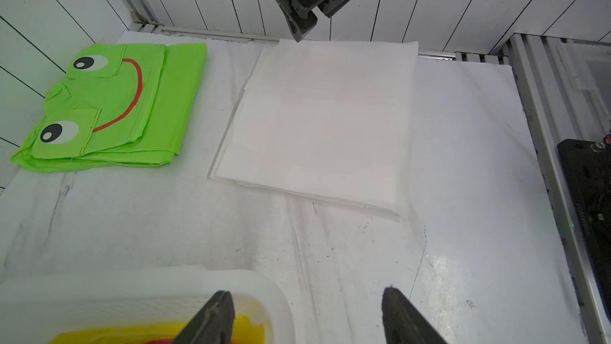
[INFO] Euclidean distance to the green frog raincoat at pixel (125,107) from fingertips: 37cm
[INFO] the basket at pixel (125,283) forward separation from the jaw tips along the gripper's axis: 4cm
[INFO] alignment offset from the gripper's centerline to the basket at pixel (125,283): Left by 12cm and down by 5cm
